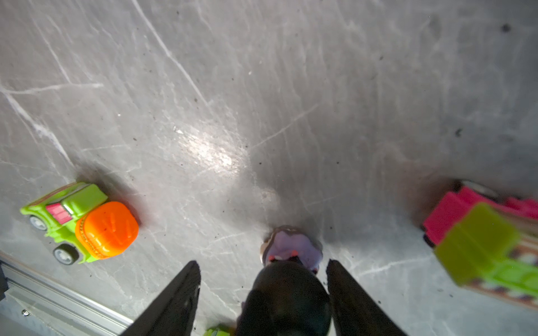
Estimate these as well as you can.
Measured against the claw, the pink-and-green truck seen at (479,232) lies right.
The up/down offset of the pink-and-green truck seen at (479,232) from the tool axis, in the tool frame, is 0.041 m up.
